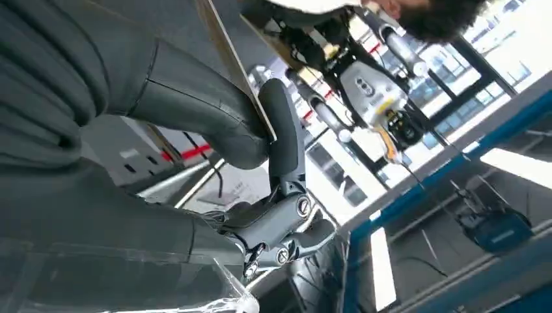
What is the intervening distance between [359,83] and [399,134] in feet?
1.377

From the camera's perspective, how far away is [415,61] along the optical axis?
64.91 inches

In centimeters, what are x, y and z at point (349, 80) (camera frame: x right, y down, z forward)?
(46.4, -49.3, 178.0)

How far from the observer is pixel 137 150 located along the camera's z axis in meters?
1.100

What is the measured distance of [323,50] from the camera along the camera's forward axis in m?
1.850

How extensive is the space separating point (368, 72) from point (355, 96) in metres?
0.159

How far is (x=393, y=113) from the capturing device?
178.9cm

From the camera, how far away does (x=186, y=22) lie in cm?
192.4

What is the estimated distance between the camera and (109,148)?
1021 millimetres

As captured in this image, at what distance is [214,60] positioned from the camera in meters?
2.571

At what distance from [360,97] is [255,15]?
4.119 feet

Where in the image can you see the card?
(234, 69)

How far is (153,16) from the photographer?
66.59 inches

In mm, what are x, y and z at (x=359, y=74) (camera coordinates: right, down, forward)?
(519, -523, 1755)
